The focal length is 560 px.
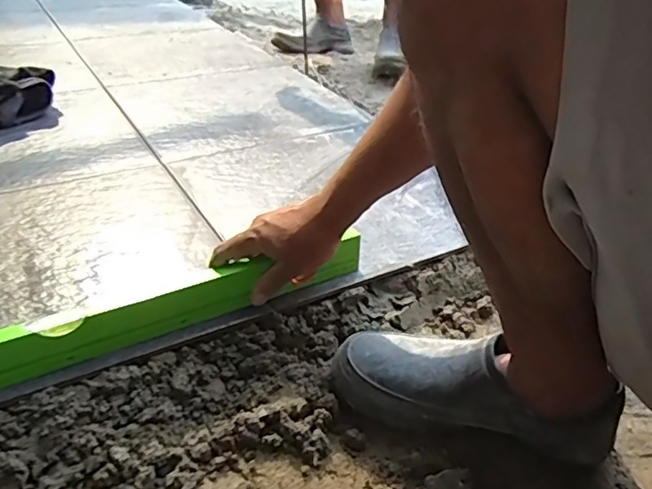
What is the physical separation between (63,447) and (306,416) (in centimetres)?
20.1

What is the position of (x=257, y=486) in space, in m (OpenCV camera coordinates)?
(-0.056, 0.203, 0.465)

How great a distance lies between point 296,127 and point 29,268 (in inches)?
20.18

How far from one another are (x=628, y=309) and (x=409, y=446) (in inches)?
10.35

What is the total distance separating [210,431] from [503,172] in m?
0.353

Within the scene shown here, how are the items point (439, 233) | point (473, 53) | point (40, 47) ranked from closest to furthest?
point (473, 53), point (439, 233), point (40, 47)

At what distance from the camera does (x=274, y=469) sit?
0.474 metres

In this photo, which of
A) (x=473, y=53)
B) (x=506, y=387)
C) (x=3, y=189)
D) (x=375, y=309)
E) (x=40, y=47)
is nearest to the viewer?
(x=473, y=53)

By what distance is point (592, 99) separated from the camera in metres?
0.224

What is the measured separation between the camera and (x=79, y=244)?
2.253ft

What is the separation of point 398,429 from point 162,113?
773 mm

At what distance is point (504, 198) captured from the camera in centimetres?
28.7

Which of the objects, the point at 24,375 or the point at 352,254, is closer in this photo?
the point at 24,375

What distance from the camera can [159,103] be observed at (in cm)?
110.5

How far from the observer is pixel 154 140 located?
3.158ft

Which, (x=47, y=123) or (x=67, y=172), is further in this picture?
(x=47, y=123)

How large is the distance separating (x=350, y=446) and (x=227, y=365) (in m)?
0.147

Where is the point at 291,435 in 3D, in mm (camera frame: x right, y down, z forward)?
(-29, 166, 483)

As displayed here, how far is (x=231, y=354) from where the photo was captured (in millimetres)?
559

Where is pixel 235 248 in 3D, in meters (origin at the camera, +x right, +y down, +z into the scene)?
(-0.085, 0.004, 0.553)

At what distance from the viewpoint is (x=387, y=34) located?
140.0 cm

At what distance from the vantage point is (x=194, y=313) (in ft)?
1.814
